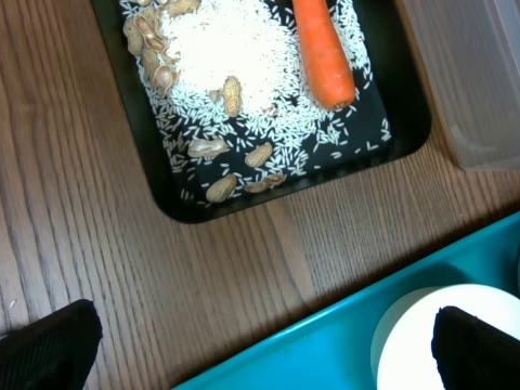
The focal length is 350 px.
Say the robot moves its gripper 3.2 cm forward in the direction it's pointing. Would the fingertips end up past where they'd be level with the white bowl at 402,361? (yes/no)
No
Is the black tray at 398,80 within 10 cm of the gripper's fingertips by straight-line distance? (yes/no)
No
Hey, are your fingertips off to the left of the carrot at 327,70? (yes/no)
Yes
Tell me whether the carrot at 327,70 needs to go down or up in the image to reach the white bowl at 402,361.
Down
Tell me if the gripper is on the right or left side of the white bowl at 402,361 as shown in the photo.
Left
